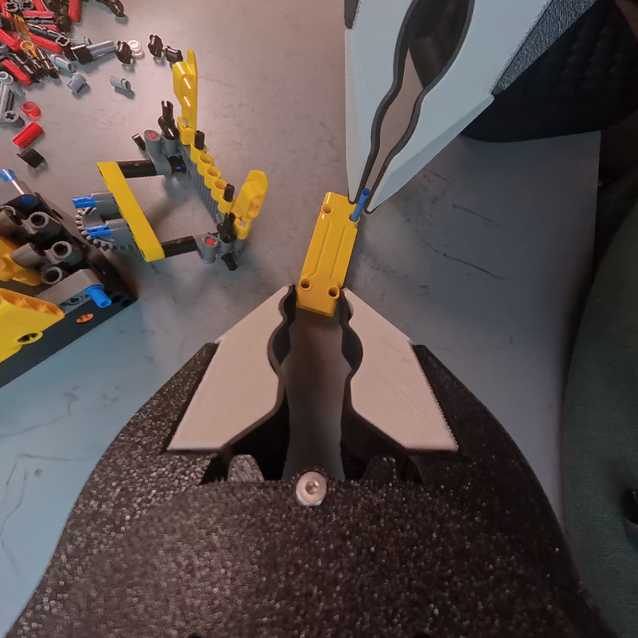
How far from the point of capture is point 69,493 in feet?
0.397

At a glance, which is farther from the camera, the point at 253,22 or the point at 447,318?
the point at 253,22

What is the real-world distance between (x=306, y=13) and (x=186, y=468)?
0.287m

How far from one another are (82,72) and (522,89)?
0.277 m

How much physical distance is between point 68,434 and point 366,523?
149 mm

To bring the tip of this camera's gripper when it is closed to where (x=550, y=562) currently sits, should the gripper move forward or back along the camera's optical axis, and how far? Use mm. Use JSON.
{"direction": "back", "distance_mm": 106}

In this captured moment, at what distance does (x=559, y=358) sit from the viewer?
0.549 ft

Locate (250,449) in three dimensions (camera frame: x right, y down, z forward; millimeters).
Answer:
(-17, 32, 66)

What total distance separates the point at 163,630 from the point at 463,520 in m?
0.049

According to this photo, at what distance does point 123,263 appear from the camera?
0.144 meters

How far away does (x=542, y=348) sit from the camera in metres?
0.167

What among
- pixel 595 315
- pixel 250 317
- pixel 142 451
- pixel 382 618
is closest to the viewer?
pixel 382 618

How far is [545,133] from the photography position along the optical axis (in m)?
0.194

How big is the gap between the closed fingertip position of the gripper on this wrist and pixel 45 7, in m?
0.240

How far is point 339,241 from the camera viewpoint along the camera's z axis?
0.154 metres

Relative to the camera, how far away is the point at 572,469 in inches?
6.01

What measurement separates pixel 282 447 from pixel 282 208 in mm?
134

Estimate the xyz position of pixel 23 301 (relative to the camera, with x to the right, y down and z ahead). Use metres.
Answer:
(-0.098, -0.006, 0.089)

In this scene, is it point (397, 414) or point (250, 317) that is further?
point (250, 317)

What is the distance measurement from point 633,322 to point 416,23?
17.9cm

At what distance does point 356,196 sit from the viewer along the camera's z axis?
14.2 centimetres

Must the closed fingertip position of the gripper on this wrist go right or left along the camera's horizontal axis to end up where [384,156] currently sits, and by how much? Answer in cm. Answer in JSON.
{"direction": "right", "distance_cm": 4.3}

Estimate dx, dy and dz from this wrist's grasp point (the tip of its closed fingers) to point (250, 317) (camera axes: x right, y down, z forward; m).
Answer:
(-0.028, 0.014, -0.041)

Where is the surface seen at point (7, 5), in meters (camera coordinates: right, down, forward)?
(-0.183, -0.184, 0.157)

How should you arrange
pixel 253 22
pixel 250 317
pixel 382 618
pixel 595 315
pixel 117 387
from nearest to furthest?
pixel 382 618, pixel 250 317, pixel 117 387, pixel 595 315, pixel 253 22

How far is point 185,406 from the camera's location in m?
0.073

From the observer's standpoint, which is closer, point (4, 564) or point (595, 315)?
point (4, 564)
